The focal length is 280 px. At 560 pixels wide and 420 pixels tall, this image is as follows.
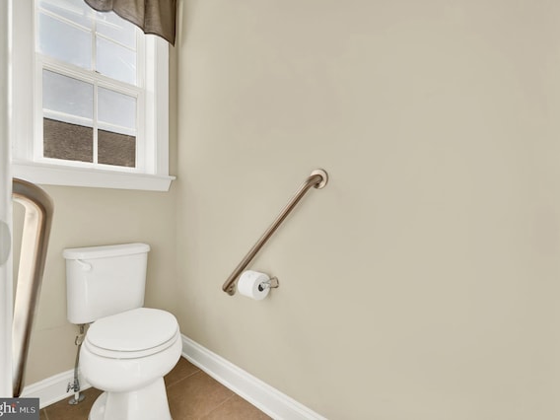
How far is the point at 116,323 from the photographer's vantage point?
124 centimetres

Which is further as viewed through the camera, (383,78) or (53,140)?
(53,140)

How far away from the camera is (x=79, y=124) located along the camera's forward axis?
5.18 feet

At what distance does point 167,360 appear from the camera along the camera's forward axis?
3.73 feet

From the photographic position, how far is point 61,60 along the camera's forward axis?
150 cm

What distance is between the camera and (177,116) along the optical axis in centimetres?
189

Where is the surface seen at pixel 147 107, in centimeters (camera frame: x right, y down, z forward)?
(-85, -66, 183)

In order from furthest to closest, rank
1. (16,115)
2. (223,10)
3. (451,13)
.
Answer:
(223,10) → (16,115) → (451,13)

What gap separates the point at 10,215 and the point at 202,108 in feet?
4.86

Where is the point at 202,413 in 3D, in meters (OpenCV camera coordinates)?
(-0.37, 0.98, 1.36)

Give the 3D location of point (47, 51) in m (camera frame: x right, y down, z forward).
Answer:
(-1.19, -0.81, 1.47)

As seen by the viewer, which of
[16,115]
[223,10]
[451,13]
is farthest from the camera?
[223,10]

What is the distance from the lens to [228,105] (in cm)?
156

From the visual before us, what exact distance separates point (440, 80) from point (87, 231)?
5.72 feet

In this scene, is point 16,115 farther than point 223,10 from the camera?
No

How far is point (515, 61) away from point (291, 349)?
4.36ft

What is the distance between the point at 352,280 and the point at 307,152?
57 cm

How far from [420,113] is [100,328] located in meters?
1.50

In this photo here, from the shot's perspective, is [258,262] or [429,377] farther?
[258,262]

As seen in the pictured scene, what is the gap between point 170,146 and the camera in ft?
6.13

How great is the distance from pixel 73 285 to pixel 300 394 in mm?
1198

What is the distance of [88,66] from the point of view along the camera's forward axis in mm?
1607

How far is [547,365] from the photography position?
2.46ft
